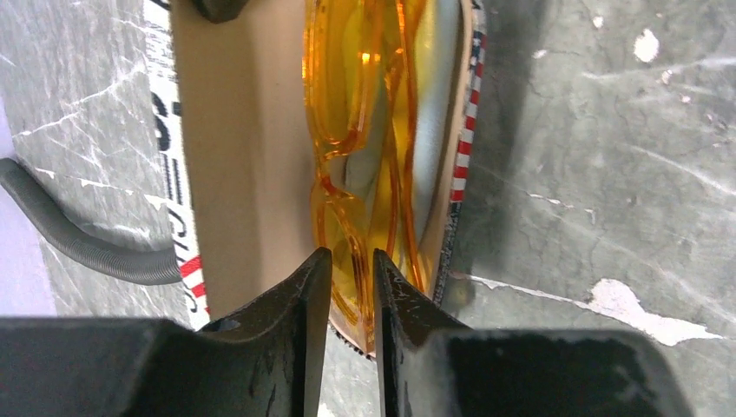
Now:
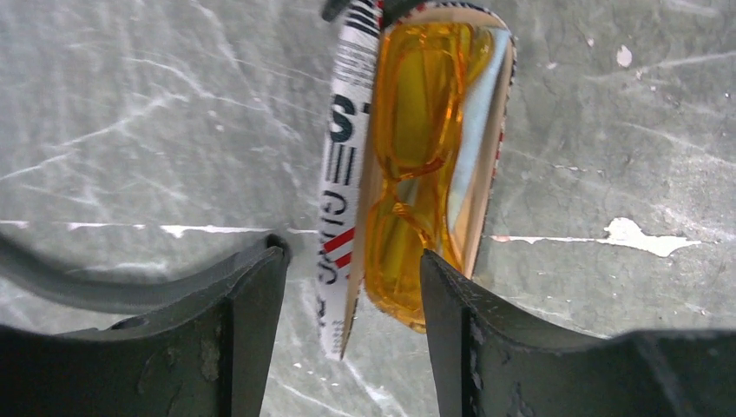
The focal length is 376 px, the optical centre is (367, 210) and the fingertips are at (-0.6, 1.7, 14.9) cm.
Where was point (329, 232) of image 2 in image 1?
[180, 251]
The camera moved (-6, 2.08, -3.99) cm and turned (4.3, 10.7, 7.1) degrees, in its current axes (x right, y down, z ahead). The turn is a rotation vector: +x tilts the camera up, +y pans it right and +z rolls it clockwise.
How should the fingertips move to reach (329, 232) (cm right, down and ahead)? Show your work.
Match in image 1: (180, 251)
Lens distortion: small
Without the rotation = (180, 251) rotated by (-4.3, -10.7, -7.1) degrees = (88, 318)
Parallax in x = 88 − 329 = -241 px
Pixels from centre = 88 − 367 = -279 px
Depth = (focal length × move right − pixels from centre × move ahead) / parallax = (376 × (-6) − (-279) × (-3.99)) / (-241) = (-2256 − 1113.21) / (-241) = -3369.21 / (-241) = 14.0 cm
Right of the camera = (x − centre x) × depth / focal length = (329 − 367) × 14.0 / 376 = -1.4 cm
Down from the camera = (y − centre y) × depth / focal length = (232 − 210) × 14.0 / 376 = 0.8 cm
Offset = (right, down, depth) − fingertips = (-1.4, 0.8, 14.0) − (-0.6, 1.7, 14.9) = (-0.8, -0.9, -0.9) cm
Between the fingers? maybe
